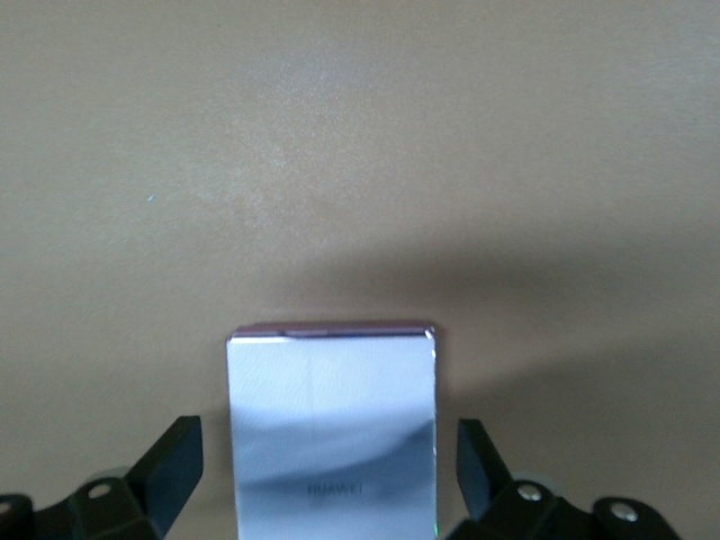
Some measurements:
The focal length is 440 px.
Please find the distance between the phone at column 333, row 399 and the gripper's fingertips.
It measures 1.8cm.
